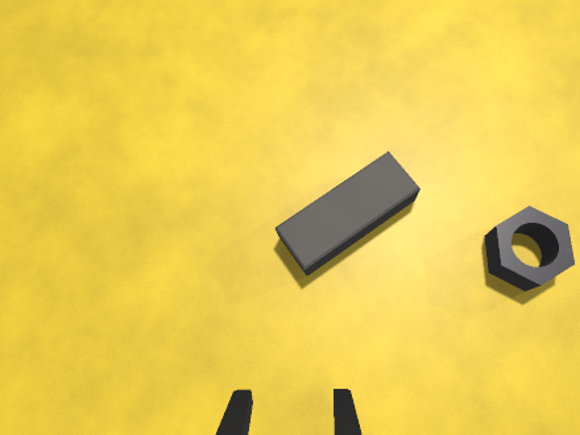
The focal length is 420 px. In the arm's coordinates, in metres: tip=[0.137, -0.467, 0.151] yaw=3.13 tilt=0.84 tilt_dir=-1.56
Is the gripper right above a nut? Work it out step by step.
Nut: pixel (542, 235)
Spot straight below the gripper: (314, 379)
Offset right in the picture ~ 0.129 m
Offset up in the picture ~ 0.077 m
Picture right, in the arm's axes = (cos(yaw), sin(yaw)) = (cos(3.13), sin(3.13)) = (-1.000, 0.012)
Picture up, in the arm's axes = (-sin(yaw), cos(yaw)) = (-0.012, -1.000)
Move = offset right * picture right + offset up * picture up = 0.129 * (-1.000, 0.012) + 0.077 * (-0.012, -1.000) = (-0.130, -0.075) m
New position = tip + move = (0.137, -0.467) + (-0.130, -0.075) = (0.007, -0.542) m
Length of the move = sqrt((-0.130)**2 + (-0.075)**2) = 0.150 m
Lined up (within 0.02 m)? 0.150 >= 0.02, so no
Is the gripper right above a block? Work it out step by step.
Block: pixel (347, 212)
Spot straight below the gripper: (314, 379)
Offset right in the picture ~ 0.020 m
Offset up in the picture ~ 0.088 m
Picture right, in the arm's axes = (cos(yaw), sin(yaw)) = (cos(3.13), sin(3.13)) = (-1.000, 0.012)
Picture up, in the arm's axes = (-sin(yaw), cos(yaw)) = (-0.012, -1.000)
Move = offset right * picture right + offset up * picture up = 0.020 * (-1.000, 0.012) + 0.088 * (-0.012, -1.000) = (-0.021, -0.088) m
New position = tip + move = (0.137, -0.467) + (-0.021, -0.088) = (0.116, -0.555) m
Length of the move = sqrt((-0.021)**2 + (-0.088)**2) = 0.090 m
Lined up (within 0.02 m)? 0.090 >= 0.02, so no
